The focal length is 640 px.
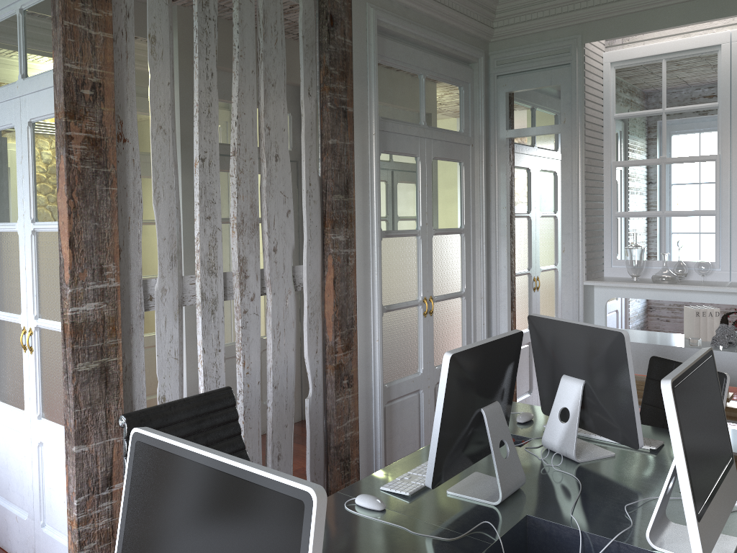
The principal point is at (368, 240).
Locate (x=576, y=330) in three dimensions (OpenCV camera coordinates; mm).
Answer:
(753, 323, 2304)

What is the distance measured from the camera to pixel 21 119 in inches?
113

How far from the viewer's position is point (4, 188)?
3.04m

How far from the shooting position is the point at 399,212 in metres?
3.60

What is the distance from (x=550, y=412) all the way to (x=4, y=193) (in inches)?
104

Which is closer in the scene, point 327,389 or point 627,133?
point 327,389

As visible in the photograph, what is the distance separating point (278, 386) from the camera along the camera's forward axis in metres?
2.87

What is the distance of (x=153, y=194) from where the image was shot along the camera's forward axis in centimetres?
236

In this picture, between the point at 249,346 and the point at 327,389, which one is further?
the point at 327,389

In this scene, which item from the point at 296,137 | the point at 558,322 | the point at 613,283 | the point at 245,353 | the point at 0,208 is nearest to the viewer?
the point at 558,322

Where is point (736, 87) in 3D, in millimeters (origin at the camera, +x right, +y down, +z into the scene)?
(2125, -885, 3679)

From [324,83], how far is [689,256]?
2473 millimetres

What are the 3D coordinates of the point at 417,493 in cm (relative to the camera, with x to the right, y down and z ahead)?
(15, 80, 202)

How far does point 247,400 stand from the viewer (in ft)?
8.93

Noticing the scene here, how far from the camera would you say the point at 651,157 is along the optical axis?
13.1 ft

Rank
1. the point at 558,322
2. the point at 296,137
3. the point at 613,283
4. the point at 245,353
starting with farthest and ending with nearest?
the point at 296,137 > the point at 613,283 > the point at 245,353 > the point at 558,322

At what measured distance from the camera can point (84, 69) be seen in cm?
211

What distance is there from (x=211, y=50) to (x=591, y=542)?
7.14 feet

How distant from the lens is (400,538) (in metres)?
1.73

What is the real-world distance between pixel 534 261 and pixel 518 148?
35.6 inches

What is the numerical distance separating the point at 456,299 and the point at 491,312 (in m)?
0.38

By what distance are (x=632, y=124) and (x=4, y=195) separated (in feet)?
11.8

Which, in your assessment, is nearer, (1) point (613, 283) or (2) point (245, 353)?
(2) point (245, 353)
